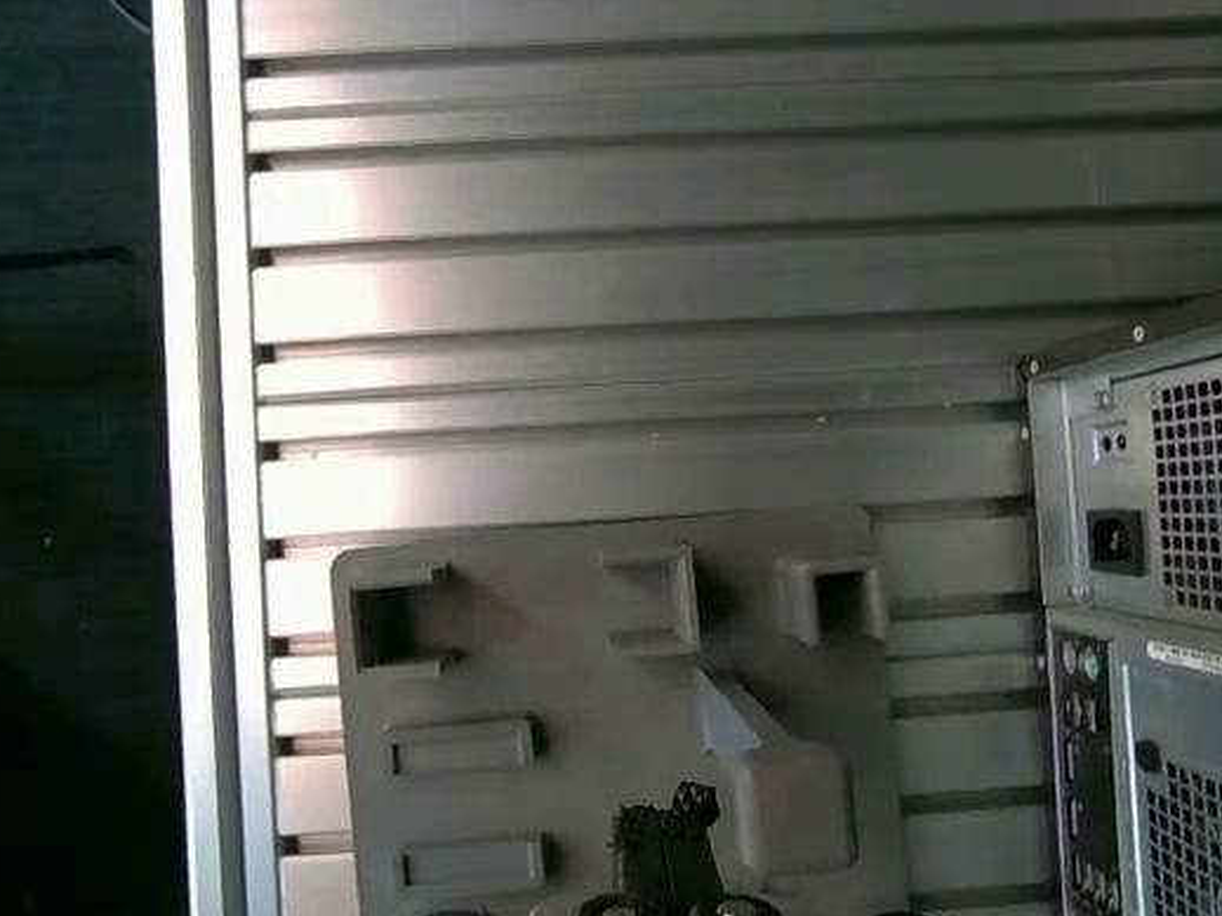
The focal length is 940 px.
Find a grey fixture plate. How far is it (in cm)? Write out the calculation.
Position in the image: (559, 684)
Edges: (345, 751), (890, 716)
Size in pixels = √((890 − 345)² + (751 − 716)²) = 546 px
Physical size ≈ 21.8 cm
Distance = focal length × physical size / size in pixels = 940 × 21.8 / 546 = 37.5 cm
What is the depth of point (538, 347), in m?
0.380
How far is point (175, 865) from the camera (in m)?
1.176
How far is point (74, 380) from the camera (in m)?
1.198
